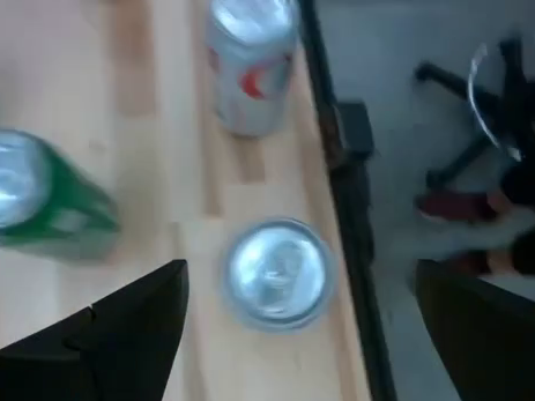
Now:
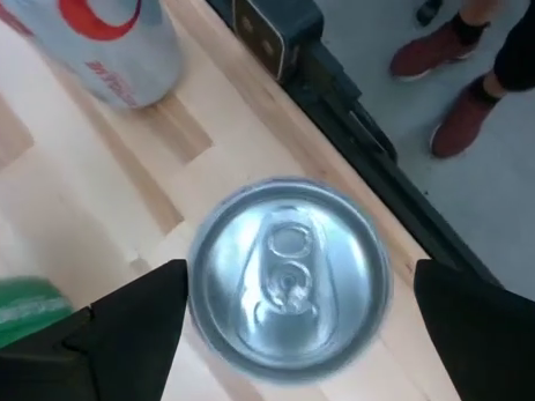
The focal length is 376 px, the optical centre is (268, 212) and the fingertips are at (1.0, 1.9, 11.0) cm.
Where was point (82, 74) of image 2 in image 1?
[221, 100]
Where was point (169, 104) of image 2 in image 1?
[253, 142]
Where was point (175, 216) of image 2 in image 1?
[216, 210]
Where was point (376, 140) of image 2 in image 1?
[367, 241]
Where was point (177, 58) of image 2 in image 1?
[276, 121]
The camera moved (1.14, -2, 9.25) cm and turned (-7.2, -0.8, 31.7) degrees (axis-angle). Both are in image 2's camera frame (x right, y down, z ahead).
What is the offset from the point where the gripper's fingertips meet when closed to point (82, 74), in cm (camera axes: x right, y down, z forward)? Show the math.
Same point in image 1: (221, 100)
Lens distortion: small
Without the rotation = (221, 100) rotated by (7.2, 0.8, -31.7) degrees = (157, 92)
Disparity in x = 157 - 82 = 75 px
Pixels from centre = 157 - 268 = -111 px
Depth = (focal length * move right - pixels from centre * move ahead) / disparity = (376 * 1.14 - (-111) * 9.25) / 75 = (428.64 - (-1026.75)) / 75 = 1455.39 / 75 = 19.4 cm
Right of the camera ≈ -9.7 cm
Down from the camera ≈ -7.3 cm
Offset = (right, down, depth) - fingertips = (-9.7, -7.3, 19.4) - (1.0, 1.9, 11.0) = (-10.7, -9.2, 8.4) cm
Is that point where the fingertips would close? no
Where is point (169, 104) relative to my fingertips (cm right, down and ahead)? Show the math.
Same point in image 1: (253, 142)
Lens distortion: small
Without the rotation = (253, 142) rotated by (7.2, 0.8, -31.7) degrees = (209, 112)
Disparity in x = 209 - 169 = 40 px
Pixels from centre = 209 - 268 = -59 px
Depth = (focal length * move right - pixels from centre * move ahead) / disparity = (376 * 1.14 - (-59) * 9.25) / 40 = (428.64 - (-545.75)) / 40 = 974.39 / 40 = 24.4 cm
Right of the camera = (x - centre x) * depth / focal length = (169 - 268) * 24.4 / 376 = -6.4 cm
Down from the camera = (y - centre y) * depth / focal length = (104 - 212) * 24.4 / 376 = -7.0 cm
Offset = (right, down, depth) - fingertips = (-6.4, -7.0, 24.4) - (1.0, 1.9, 11.0) = (-7.4, -8.9, 13.4) cm
Is that point where the fingertips would close? no
